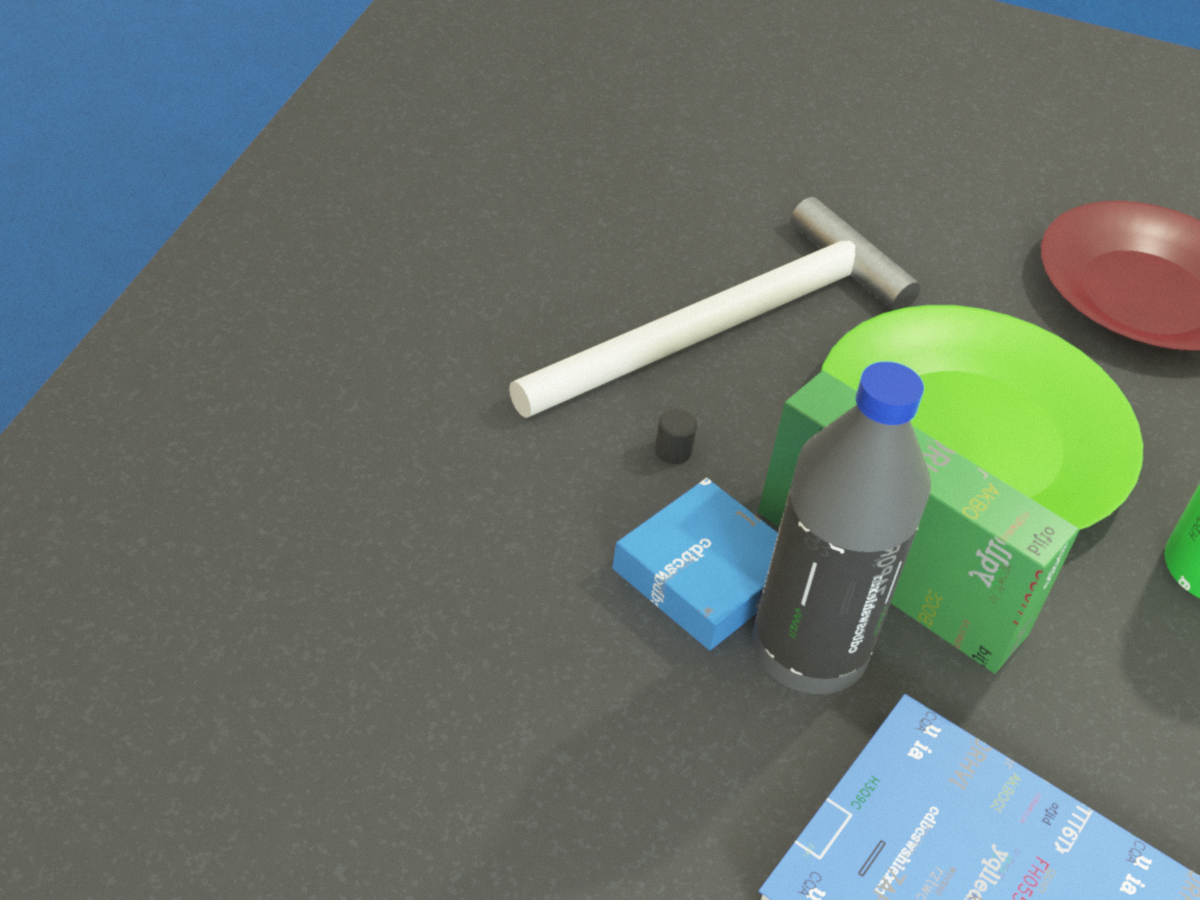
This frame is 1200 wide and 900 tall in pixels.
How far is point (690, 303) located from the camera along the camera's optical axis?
1068mm

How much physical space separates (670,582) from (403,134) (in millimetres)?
484

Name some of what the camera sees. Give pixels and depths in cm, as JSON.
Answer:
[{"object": "cylinder", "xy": [675, 436], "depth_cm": 94.2}, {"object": "box", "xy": [700, 562], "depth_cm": 87.5}]

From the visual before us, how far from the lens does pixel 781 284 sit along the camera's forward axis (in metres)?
1.05

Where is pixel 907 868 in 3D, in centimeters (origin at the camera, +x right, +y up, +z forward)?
(15.2, -20.7, 75.4)

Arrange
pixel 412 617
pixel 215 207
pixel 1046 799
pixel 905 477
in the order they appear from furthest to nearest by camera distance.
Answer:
1. pixel 215 207
2. pixel 412 617
3. pixel 1046 799
4. pixel 905 477

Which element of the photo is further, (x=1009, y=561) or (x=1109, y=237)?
(x=1109, y=237)

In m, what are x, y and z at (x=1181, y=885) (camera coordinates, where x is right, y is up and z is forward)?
(0.290, -0.217, 0.761)

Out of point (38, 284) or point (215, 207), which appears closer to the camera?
point (215, 207)

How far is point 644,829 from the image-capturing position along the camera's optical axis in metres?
0.78

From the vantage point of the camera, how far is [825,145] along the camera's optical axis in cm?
121.2

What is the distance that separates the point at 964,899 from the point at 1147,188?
680 mm

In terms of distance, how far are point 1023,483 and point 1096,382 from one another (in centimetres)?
10.2

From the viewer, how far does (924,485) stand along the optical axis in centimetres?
75.5

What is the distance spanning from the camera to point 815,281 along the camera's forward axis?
106.9 cm

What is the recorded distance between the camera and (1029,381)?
103.1cm

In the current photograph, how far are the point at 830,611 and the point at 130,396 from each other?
46.3cm

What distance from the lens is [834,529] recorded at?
0.75m
